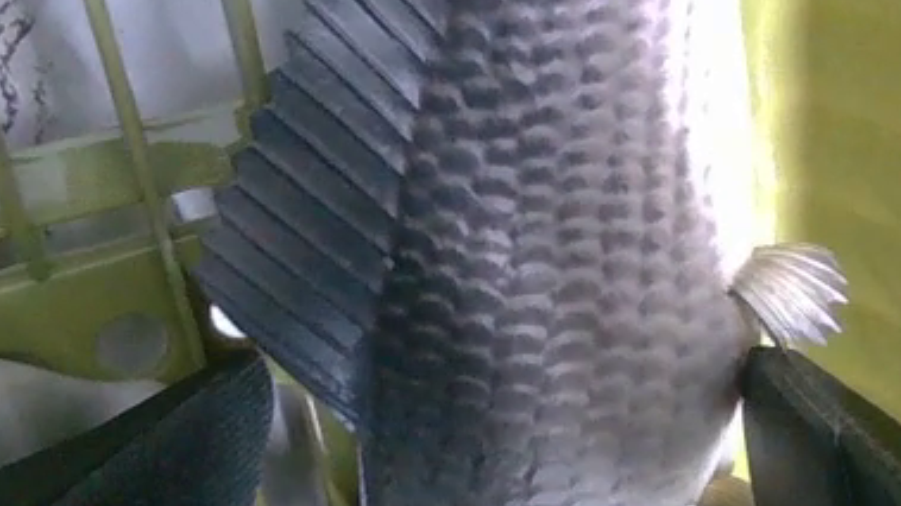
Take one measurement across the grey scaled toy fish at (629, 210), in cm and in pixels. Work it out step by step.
Real span ≈ 8.2 cm
Edge pixels: (273, 85), (843, 285)
Span in the image = √((843 - 273)² + (285 - 85)²) = 604 px
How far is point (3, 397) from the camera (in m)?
0.119
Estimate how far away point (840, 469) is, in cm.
9.9
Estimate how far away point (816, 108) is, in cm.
16.8
